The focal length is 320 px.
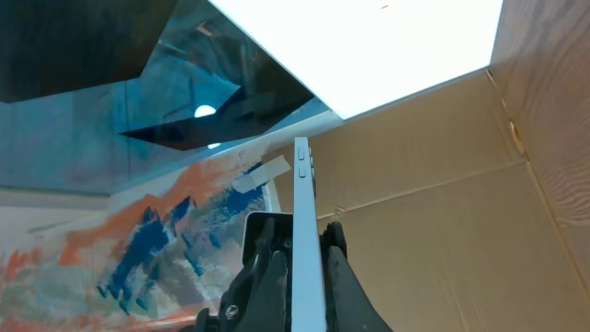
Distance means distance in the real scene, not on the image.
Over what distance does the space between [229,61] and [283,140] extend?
307mm

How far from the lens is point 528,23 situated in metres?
0.419

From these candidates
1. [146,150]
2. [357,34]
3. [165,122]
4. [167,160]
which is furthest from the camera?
[167,160]

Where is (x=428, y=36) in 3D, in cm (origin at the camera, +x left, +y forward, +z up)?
(-23.6, 55.8, 22.9)

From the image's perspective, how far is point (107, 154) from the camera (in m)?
0.838

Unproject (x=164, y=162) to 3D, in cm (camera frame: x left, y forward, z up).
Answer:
(39.1, 97.1, 1.1)

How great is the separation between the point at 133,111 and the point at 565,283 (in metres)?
0.908

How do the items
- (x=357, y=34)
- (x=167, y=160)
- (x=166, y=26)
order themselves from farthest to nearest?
(x=167, y=160) > (x=357, y=34) > (x=166, y=26)

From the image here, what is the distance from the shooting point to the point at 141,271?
1053 mm

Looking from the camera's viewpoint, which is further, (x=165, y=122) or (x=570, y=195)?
(x=165, y=122)

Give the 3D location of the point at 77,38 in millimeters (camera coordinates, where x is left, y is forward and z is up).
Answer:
(310, 457, 183)

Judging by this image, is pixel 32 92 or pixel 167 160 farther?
pixel 167 160

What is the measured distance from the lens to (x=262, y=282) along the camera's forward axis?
8.0 centimetres

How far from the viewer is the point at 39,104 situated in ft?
1.919

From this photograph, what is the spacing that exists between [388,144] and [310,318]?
0.719 m

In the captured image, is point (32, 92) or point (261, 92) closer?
point (32, 92)

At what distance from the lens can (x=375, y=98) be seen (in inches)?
29.12

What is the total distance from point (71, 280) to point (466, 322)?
130.1 centimetres

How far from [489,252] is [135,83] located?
0.764m

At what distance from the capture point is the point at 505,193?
2.108 feet

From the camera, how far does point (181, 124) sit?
30.93 inches

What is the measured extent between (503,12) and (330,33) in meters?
0.276

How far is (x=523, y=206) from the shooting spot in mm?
627
